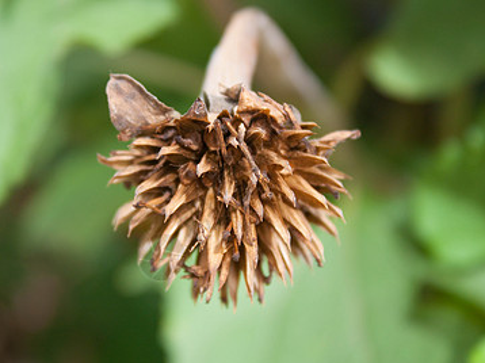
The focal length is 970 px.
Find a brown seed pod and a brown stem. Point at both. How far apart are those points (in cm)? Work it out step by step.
Brown seed pod: pixel (224, 186), depth: about 10.7 cm
Brown stem: pixel (270, 65), depth: about 13.8 cm
Offset in the image plane: about 1.9 cm
Depth offset = 13.8 - 10.7 = 3.1 cm
Distance = sqrt(offset in the image plane^2 + depth offset^2) = sqrt(1.9^2 + 3.1^2) = 3.6 cm
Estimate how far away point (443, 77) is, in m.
0.17
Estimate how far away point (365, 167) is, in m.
0.17
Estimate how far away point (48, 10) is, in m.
0.15
